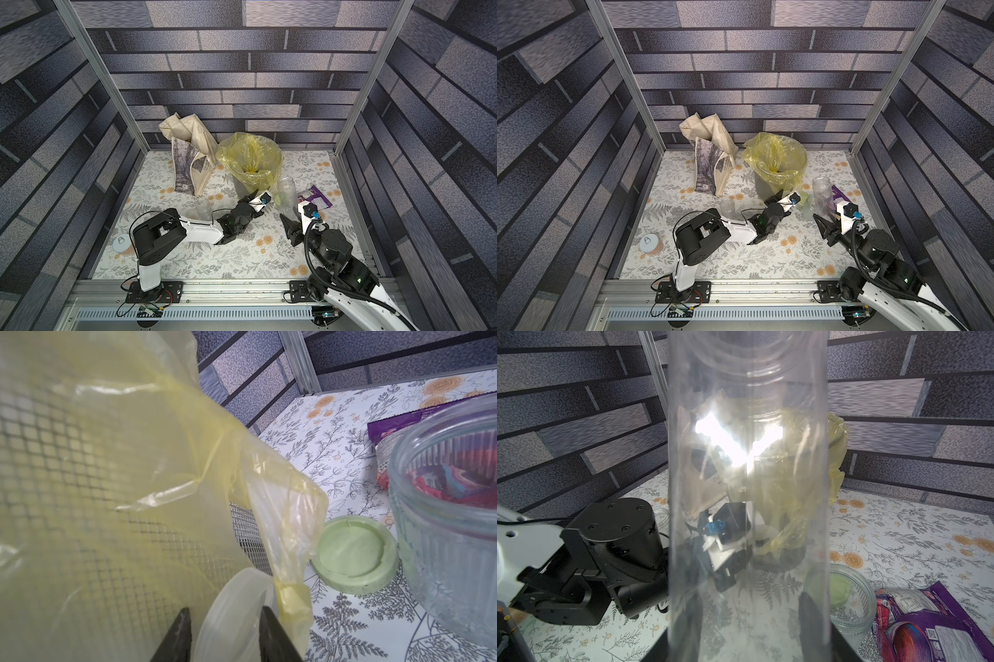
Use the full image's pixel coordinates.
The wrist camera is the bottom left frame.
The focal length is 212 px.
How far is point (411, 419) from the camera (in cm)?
26.9
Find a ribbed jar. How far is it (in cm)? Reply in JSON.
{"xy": [458, 543], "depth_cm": 9.3}
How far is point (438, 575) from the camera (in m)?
0.12
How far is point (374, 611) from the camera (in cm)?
18.5
